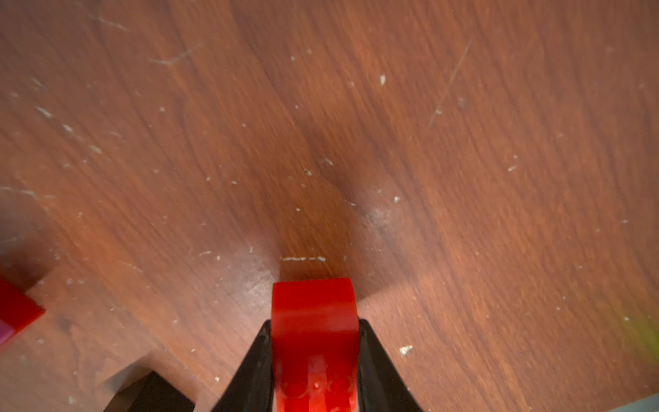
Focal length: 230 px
- What's the z-distance of the spot at pixel column 485, row 180 from the camera?
- 9.7 cm
- Determine the distance from the red brick located at column 313, row 321 to the spot at pixel column 484, row 31.
- 11.4 cm
- Find the distance between the red brick located at column 313, row 321 and the camera.
- 8.2 cm
- What is the direct line distance between the spot at pixel column 299, row 208 and the spot at pixel column 302, row 282?
- 2.9 cm
